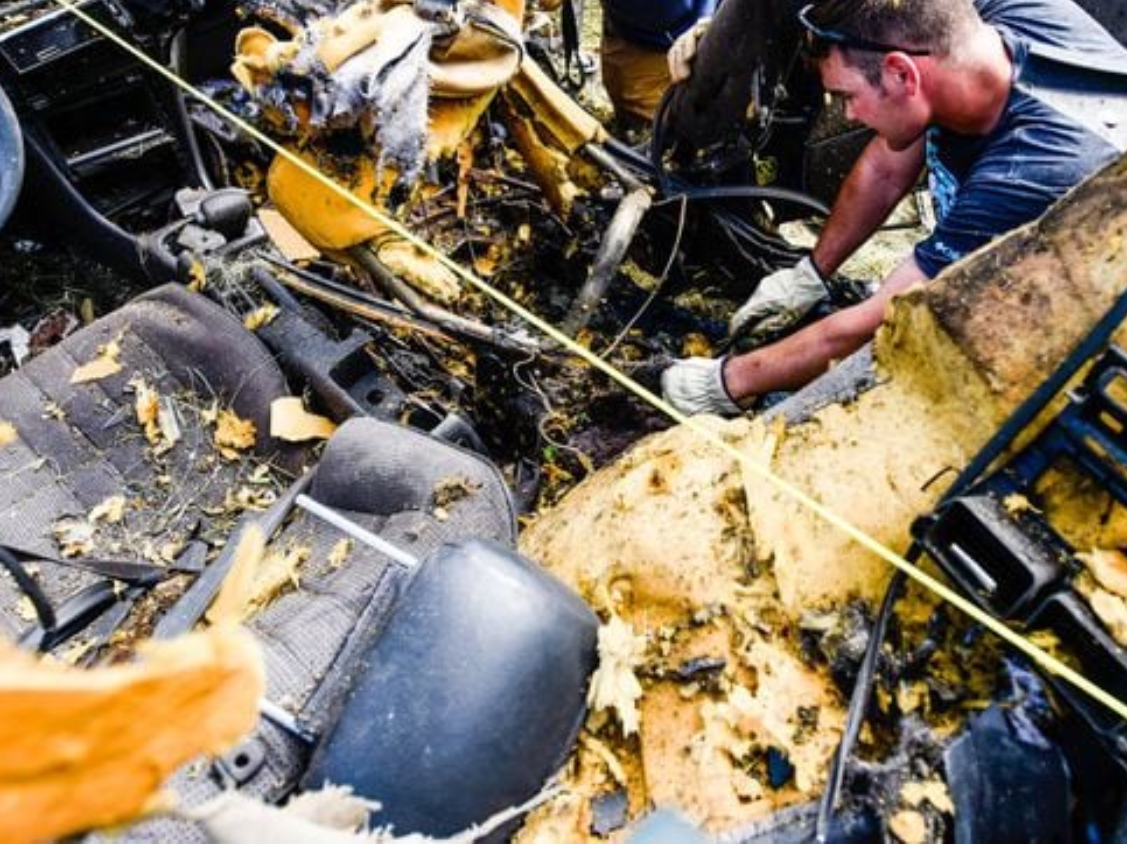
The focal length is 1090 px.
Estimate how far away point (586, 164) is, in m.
1.73
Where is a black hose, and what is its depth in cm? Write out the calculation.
Location: (747, 194)
Opposite edges: (668, 190), (831, 208)
Size in pixels = √((831 - 668)² + (208 - 190)²) = 164 px
Real size ≈ 26.9 cm
Distance from the camera = focal length × real size / size in pixels = 1090 × 26.9 / 164 = 178.8 cm
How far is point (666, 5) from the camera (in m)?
2.10
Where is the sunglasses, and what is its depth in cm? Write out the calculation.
Location: (850, 38)
Opposite edges: (801, 24), (922, 57)
Size in pixels = √((922 - 801)² + (57 - 24)²) = 125 px
Real size ≈ 17.4 cm
Distance from the camera = focal length × real size / size in pixels = 1090 × 17.4 / 125 = 151.7 cm
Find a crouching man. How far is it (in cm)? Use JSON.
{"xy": [922, 127], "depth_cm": 152.6}
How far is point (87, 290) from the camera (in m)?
1.65
